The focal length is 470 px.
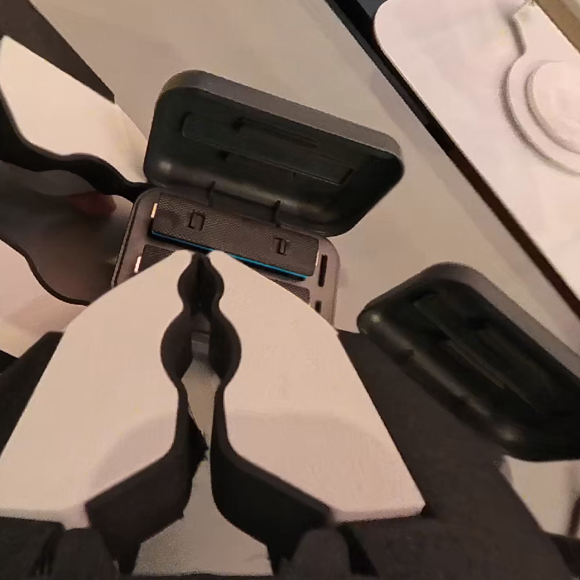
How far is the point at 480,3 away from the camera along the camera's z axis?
0.325 metres

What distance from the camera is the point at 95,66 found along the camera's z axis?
21.0cm

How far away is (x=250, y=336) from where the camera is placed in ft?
0.312

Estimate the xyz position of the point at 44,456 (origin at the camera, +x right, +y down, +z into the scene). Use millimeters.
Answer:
(-37, 25, 64)

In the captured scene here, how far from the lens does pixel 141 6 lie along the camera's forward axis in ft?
0.758

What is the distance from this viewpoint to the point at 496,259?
27.2cm

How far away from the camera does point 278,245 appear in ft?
0.520

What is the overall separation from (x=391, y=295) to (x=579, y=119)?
0.747 feet

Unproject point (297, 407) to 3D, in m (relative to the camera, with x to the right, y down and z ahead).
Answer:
(0.000, 0.020, 0.081)

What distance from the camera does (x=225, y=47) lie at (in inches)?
9.61

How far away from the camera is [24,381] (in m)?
0.076

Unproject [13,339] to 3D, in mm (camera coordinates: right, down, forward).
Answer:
(-77, 14, 115)

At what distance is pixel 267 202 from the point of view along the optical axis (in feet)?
0.565
